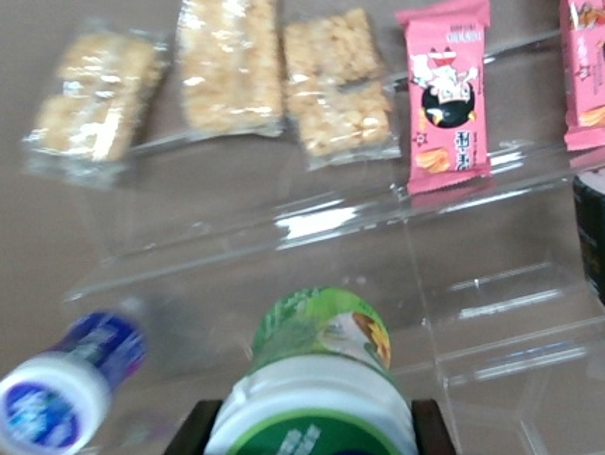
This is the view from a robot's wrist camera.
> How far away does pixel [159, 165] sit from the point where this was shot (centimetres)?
approximately 43.2 centimetres
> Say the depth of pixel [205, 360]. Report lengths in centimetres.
approximately 46.6 centimetres
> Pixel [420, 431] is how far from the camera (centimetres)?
approximately 12.3 centimetres
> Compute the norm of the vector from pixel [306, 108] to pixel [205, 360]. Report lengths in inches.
approximately 9.1 inches
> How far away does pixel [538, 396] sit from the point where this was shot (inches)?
approximately 17.5 inches
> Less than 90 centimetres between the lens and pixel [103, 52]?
yes
